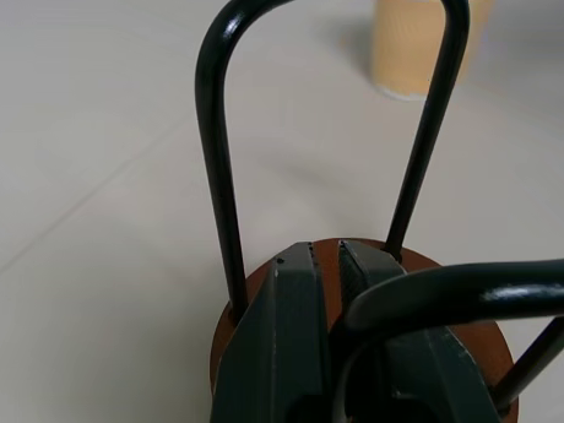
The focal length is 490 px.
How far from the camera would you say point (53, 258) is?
0.226 m

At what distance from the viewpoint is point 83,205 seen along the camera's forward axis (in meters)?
0.252

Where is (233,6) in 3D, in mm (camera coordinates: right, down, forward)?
(-8, -35, 83)

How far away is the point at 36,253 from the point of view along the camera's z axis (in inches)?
8.99

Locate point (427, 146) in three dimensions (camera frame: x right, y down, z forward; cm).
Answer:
(4.1, -1.8, 13.7)

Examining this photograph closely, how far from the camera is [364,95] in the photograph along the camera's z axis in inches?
12.62

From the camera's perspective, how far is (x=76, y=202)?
252 millimetres

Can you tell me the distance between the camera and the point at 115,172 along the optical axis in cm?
27.0

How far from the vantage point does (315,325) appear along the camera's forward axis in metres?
0.066

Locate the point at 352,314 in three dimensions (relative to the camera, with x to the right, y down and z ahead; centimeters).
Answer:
(1.0, 1.4, 6.6)

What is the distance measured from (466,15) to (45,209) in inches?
8.72

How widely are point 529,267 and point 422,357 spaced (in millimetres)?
18

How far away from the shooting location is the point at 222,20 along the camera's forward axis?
8.3cm

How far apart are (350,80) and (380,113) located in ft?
0.136

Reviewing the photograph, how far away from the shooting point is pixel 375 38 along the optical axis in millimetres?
306
